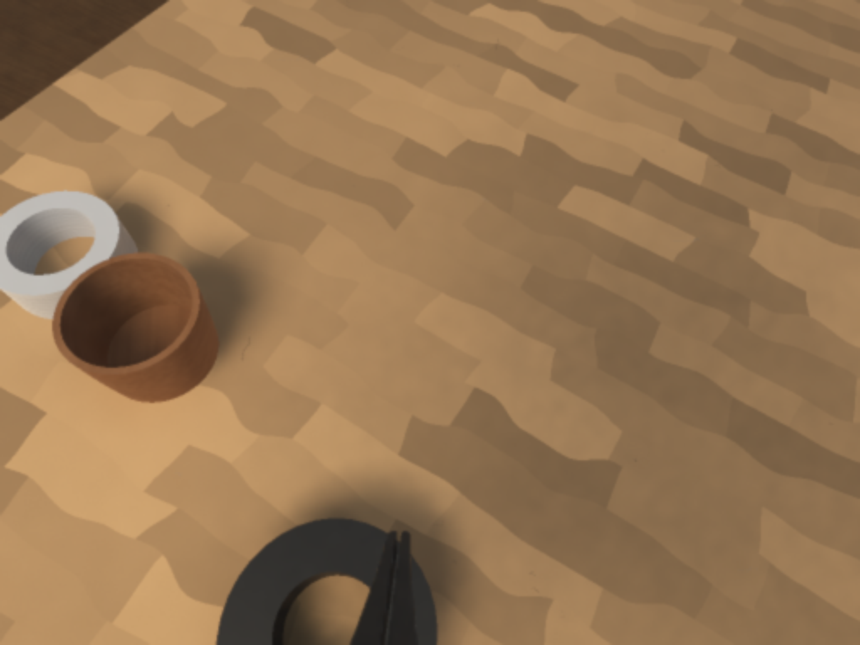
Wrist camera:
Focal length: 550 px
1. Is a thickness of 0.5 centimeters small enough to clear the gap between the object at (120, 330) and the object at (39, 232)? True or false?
True.
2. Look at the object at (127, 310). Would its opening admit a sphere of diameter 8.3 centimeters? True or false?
False.
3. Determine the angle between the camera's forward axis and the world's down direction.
28 degrees.
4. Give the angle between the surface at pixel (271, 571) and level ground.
0 degrees.
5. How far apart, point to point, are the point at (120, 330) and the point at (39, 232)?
5.6 centimeters.
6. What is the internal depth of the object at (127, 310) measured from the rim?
3.0 centimeters.
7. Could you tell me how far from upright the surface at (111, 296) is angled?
4 degrees.
